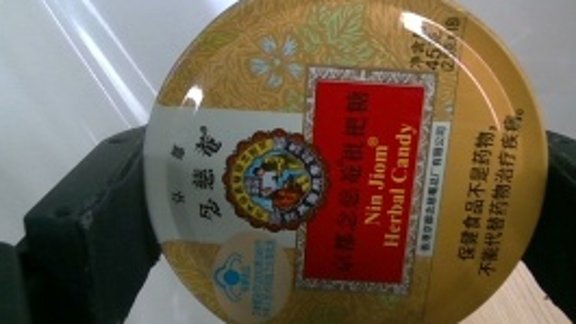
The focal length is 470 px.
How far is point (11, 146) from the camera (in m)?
0.232
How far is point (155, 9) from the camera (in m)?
0.231
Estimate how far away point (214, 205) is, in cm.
8.2
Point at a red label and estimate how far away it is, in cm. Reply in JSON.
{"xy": [368, 111], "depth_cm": 7.8}
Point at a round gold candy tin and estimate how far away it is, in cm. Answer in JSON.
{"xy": [344, 138], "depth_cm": 7.9}
